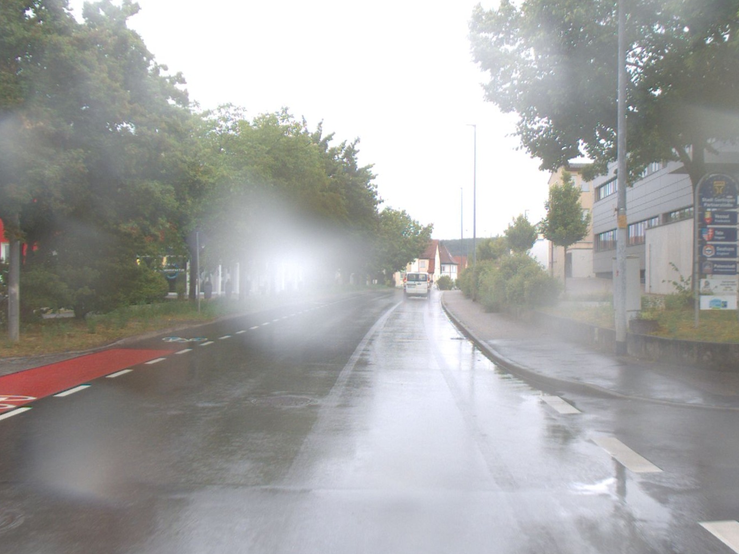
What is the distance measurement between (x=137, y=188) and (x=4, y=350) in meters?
5.37

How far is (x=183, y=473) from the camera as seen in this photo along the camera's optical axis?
269 inches

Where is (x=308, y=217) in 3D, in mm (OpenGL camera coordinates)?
(-2577, 2401, -37339)

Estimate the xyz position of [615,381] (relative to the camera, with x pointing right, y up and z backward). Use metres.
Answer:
(3.37, -1.37, -11.93)

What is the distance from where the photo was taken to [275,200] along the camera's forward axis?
3079 centimetres

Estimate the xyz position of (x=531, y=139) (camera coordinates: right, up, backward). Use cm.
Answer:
(346, 278, -1860)

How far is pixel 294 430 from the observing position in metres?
8.85

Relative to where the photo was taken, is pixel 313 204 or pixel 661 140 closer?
pixel 661 140

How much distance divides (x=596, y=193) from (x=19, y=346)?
69.1 metres

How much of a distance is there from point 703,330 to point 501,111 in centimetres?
665

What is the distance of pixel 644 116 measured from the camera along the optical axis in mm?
16440

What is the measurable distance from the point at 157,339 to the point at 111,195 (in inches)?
149

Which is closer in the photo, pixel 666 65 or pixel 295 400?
pixel 295 400

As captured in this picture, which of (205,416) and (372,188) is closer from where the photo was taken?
(205,416)

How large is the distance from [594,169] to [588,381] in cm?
868

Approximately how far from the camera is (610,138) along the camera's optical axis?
18.3 meters

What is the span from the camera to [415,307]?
60.0 metres

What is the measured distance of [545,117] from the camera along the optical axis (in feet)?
57.4

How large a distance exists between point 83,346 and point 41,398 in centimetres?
643

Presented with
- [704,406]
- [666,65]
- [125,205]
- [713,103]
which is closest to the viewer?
[704,406]

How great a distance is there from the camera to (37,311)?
63.3 ft

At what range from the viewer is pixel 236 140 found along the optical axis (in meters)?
30.8

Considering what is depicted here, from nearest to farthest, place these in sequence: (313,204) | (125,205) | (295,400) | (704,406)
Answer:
(704,406), (295,400), (125,205), (313,204)
